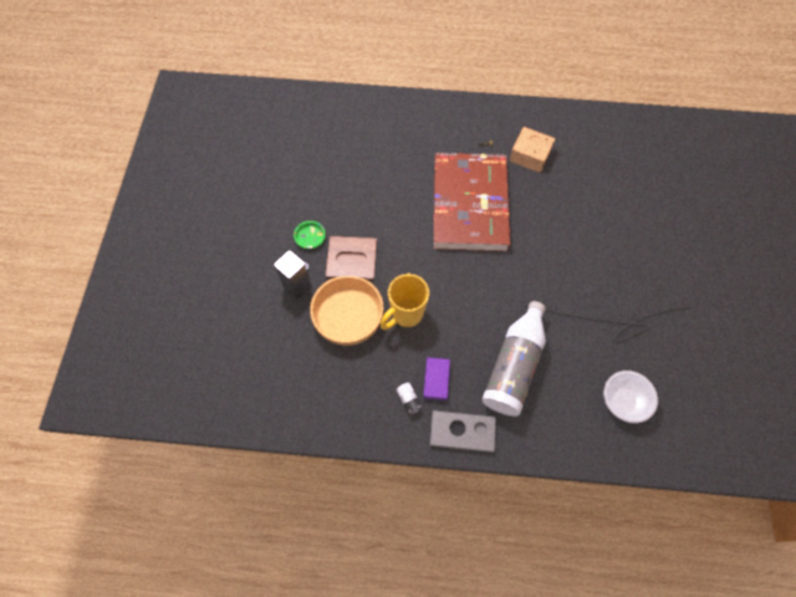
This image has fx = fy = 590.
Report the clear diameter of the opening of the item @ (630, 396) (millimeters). 85 millimetres
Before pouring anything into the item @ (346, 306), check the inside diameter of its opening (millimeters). 130 millimetres
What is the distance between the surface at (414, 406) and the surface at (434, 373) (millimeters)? 74 millimetres
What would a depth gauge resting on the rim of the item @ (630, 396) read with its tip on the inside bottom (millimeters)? 28 millimetres
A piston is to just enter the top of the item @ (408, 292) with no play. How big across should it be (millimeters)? 69 millimetres
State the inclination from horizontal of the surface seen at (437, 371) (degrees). 0°
